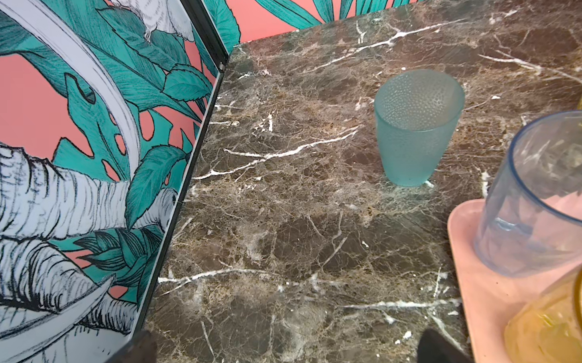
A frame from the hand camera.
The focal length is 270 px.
The estimated depth of pixel (507, 309) from the camera is 25.5 cm.
The direct distance between pixel (182, 131) and pixel (18, 87) works out to 26.8 cm.
Between pixel (457, 114) and pixel (529, 337), the one that lies farther from the camera is pixel (457, 114).
The camera's distance to pixel (439, 91) comes out to 26.7 cm.
The segment joining pixel (439, 91) and pixel (457, 114) has a length of 3.1 cm.
The distance from the camera to pixel (18, 87) is 28.2 cm.
Going straight from pixel (262, 192) to pixel (529, 337) covers 31.4 cm.
Relative to the camera, pixel (262, 192) sits at a depth of 40.6 cm.
